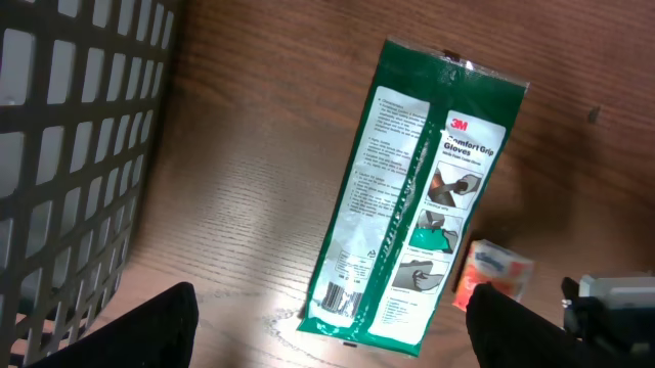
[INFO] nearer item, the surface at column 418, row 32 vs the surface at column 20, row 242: surface at column 20, row 242
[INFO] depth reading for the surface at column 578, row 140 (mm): 326
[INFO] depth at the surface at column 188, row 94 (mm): 300
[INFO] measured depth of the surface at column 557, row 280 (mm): 363
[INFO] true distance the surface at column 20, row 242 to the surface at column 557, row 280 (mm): 451
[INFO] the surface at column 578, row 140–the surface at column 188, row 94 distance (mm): 377
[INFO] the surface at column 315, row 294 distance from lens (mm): 344
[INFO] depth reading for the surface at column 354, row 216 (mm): 320
